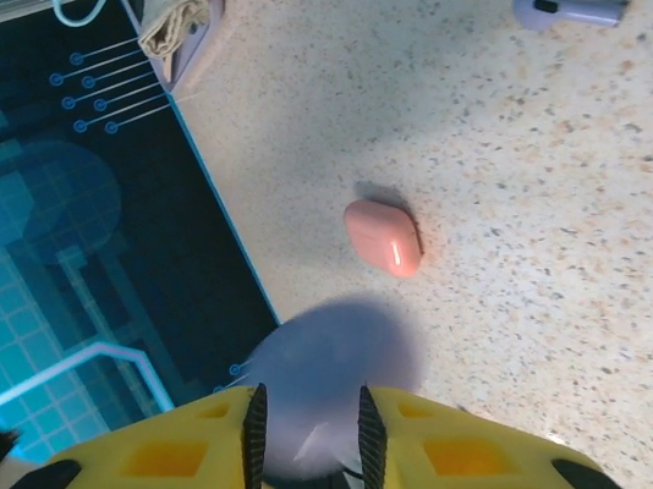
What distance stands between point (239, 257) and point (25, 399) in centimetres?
37.0

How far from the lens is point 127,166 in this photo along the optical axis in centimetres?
71.5

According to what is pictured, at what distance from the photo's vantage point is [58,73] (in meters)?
0.67

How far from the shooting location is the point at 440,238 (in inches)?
10.61

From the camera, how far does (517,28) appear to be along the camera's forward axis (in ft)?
0.55

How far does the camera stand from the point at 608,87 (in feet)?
0.50

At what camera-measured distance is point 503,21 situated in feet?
0.56

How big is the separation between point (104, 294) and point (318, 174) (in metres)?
0.49

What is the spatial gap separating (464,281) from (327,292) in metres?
0.23

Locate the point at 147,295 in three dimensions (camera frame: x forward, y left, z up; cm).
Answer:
(73.0, 27.7, -7.8)

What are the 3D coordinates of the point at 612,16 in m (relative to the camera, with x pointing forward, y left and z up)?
(0.136, -0.081, 0.065)

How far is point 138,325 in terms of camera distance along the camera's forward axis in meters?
0.73

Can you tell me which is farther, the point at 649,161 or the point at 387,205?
the point at 387,205

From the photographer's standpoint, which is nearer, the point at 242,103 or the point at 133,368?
the point at 242,103

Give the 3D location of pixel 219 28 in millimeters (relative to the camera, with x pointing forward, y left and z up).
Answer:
(398, 91, 184)

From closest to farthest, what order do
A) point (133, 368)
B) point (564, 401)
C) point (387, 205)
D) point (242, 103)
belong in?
point (564, 401) → point (387, 205) → point (242, 103) → point (133, 368)

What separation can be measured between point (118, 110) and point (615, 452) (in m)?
0.72

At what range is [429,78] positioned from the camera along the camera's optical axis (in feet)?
0.71

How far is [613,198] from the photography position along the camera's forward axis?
0.554 feet

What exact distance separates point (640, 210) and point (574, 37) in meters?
0.06

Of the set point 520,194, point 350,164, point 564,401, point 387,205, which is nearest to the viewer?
point 520,194

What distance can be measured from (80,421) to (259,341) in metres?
0.29

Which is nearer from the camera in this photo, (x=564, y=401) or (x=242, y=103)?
(x=564, y=401)
